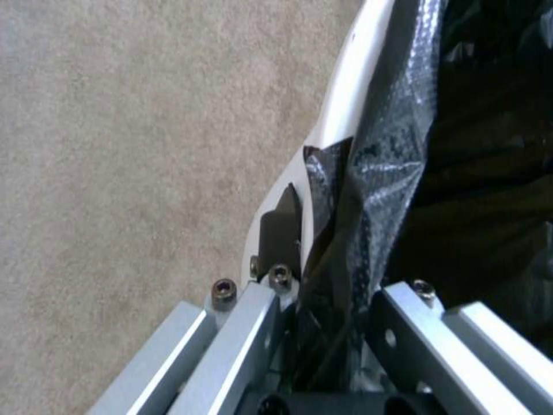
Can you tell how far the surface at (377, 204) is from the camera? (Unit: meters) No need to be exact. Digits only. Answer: 0.08
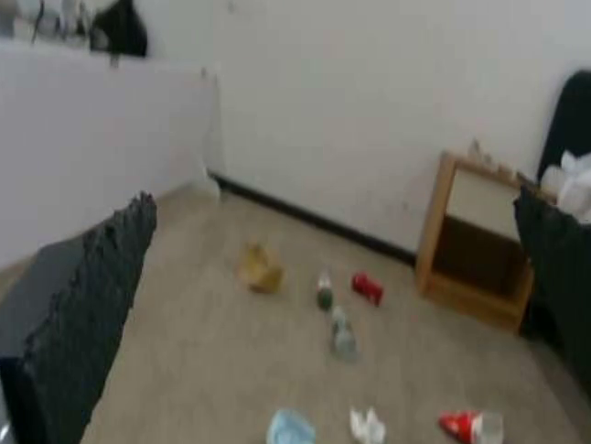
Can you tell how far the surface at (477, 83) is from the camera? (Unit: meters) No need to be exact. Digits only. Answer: 1.89
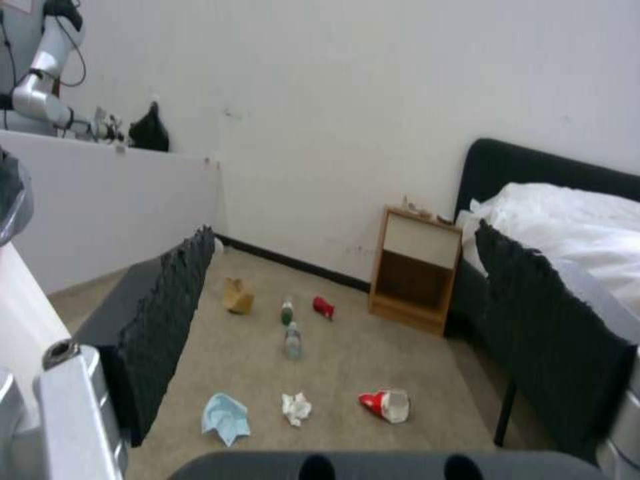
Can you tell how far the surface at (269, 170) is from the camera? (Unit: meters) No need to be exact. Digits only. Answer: 2.06
